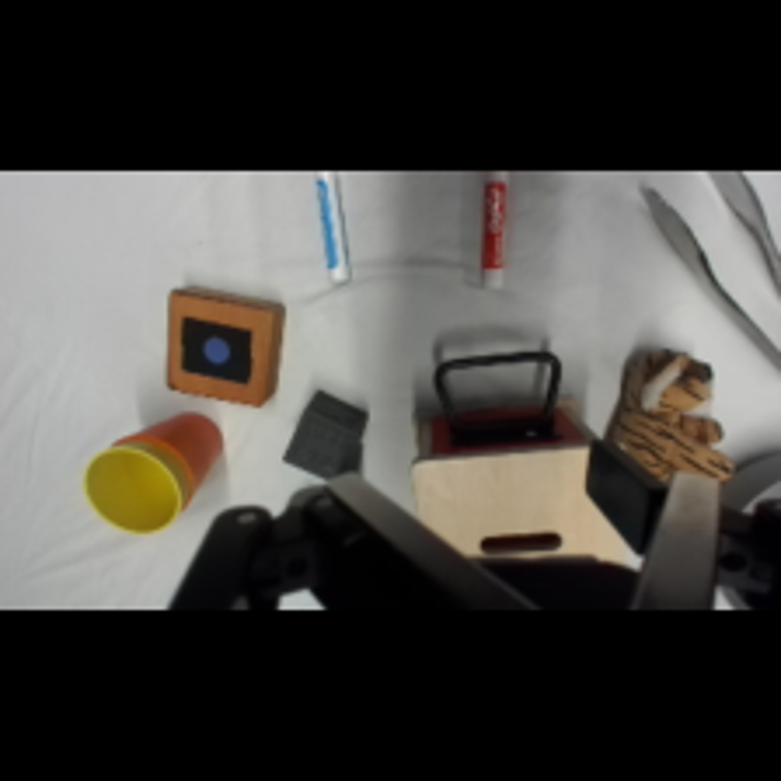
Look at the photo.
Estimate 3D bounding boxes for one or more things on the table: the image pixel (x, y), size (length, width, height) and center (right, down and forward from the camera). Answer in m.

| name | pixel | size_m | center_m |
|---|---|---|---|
| yellow cup | [134, 486] | [0.091, 0.079, 0.102] | [-0.206, 0.071, 0.392] |

